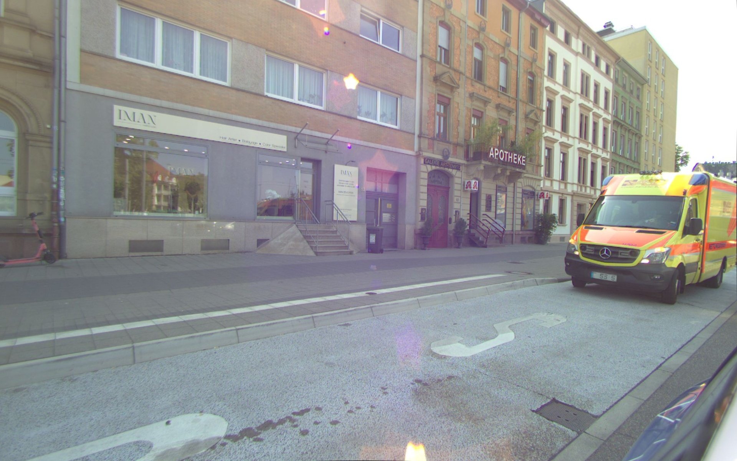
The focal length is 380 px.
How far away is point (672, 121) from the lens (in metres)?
48.9

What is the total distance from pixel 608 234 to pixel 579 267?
0.87 meters

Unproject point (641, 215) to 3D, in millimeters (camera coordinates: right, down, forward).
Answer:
(6724, -249, 9232)

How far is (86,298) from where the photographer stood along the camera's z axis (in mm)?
5984

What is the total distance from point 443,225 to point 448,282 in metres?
13.1

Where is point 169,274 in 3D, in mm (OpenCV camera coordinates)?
(-4211, 1000, 8273)

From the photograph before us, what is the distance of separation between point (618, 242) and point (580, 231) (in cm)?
103

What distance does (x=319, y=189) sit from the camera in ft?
50.0

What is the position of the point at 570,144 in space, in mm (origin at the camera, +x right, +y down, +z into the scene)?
(16099, -6121, 29700)

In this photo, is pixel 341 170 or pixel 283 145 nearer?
pixel 283 145

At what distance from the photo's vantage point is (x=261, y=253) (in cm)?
1286

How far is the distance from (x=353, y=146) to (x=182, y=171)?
7843mm

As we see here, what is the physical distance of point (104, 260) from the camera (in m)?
9.96

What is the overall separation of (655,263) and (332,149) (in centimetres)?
1144

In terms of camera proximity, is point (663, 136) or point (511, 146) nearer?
point (511, 146)

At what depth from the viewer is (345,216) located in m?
15.9

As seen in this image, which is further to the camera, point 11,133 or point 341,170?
point 341,170

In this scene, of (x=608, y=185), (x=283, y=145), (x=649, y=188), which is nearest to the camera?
(x=649, y=188)

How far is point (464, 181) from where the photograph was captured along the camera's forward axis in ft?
69.1

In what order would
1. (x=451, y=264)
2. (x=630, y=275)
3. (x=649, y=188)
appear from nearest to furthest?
(x=630, y=275)
(x=649, y=188)
(x=451, y=264)

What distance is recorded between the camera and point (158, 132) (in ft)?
37.4

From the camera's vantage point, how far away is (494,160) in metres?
21.2

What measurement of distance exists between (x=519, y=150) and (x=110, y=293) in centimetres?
2224
